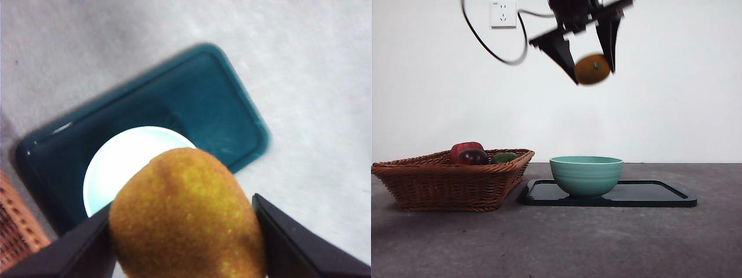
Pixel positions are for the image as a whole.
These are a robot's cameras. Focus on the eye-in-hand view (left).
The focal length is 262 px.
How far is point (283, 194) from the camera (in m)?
0.344
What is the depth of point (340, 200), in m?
0.358
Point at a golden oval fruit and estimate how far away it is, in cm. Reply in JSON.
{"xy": [187, 216], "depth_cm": 8.3}
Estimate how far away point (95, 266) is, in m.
0.091
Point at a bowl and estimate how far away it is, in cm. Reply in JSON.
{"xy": [124, 164], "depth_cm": 29.3}
